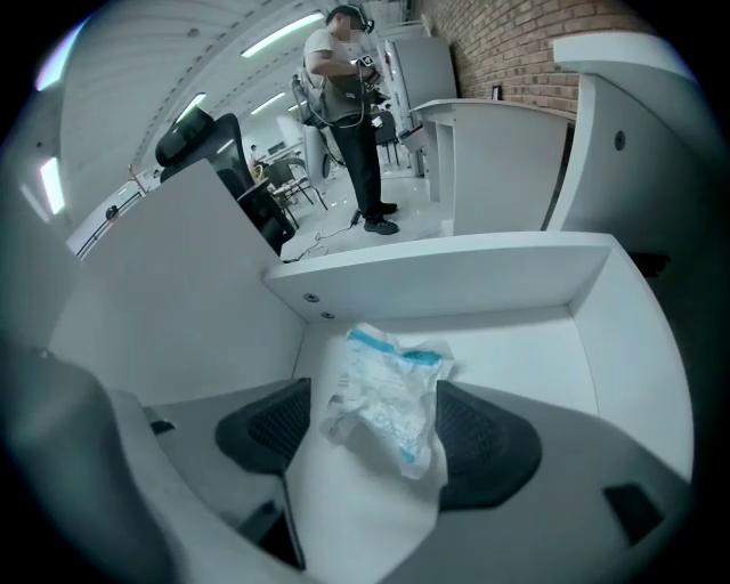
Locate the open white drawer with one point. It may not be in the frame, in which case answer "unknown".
(456, 274)
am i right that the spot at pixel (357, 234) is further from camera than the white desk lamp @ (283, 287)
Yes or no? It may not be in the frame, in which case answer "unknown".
unknown
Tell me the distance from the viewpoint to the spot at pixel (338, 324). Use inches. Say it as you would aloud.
Seven inches.
